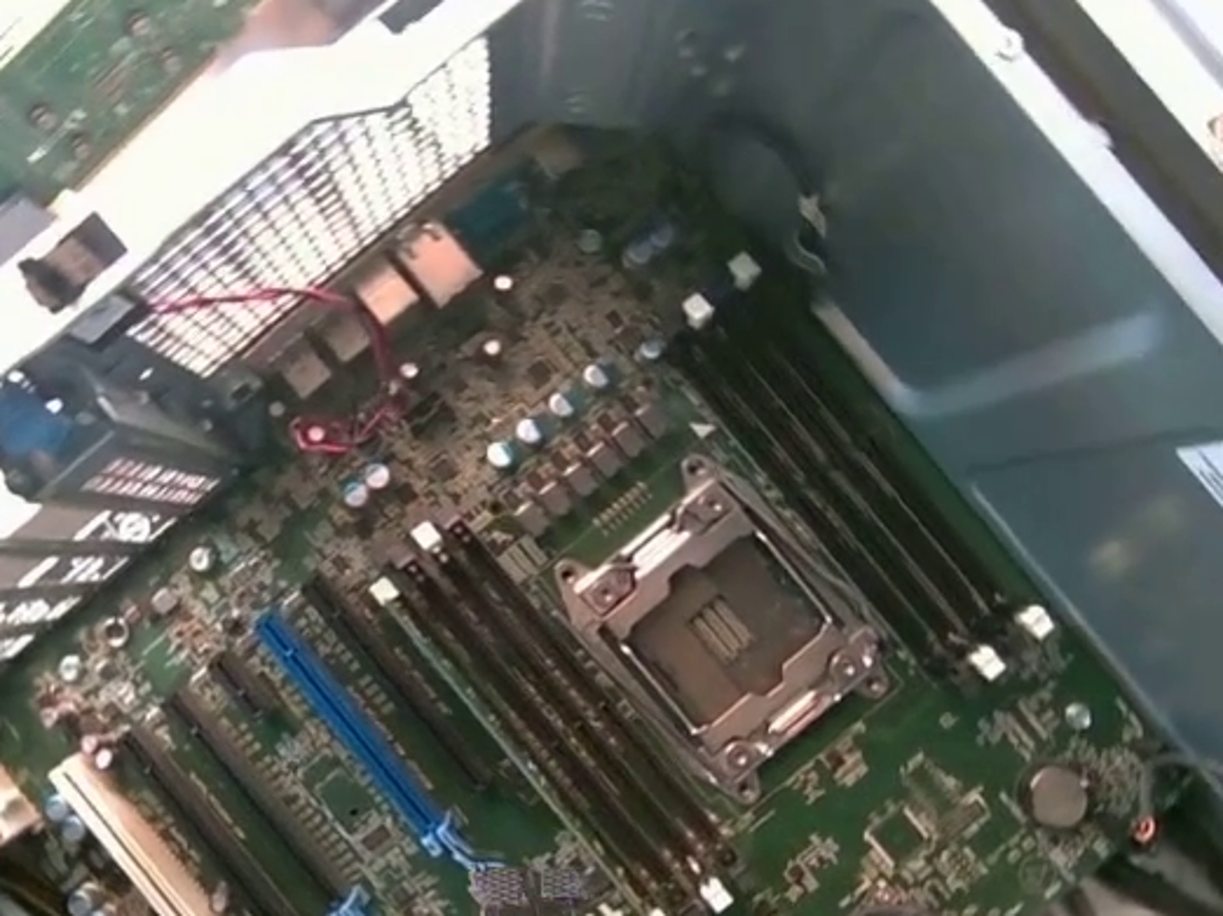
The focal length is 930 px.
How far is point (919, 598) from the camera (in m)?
0.306
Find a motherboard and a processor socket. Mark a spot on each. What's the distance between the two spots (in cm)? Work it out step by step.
Motherboard: pixel (645, 619), depth ≈ 30.9 cm
Processor socket: pixel (729, 626), depth ≈ 31.0 cm
Offset across the image ≈ 2.9 cm
Depth offset = 31.0 − 30.9 = 0.1 cm
Distance = √(offset across the image² + depth offset²) = √(2.9² + 0.1²) = 2.9 cm
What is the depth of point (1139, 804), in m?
0.308
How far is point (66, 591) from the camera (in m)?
0.291
